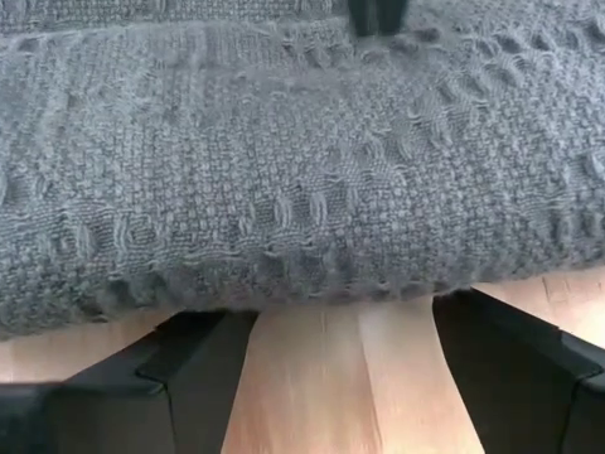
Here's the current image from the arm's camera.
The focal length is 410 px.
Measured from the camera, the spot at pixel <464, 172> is 0.079 m away.
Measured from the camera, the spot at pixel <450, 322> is 0.094 m away.
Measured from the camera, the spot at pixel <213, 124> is 0.082 m away.
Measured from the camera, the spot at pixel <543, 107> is 0.082 m away.
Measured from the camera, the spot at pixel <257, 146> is 0.080 m away.
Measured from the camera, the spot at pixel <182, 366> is 0.062 m away.
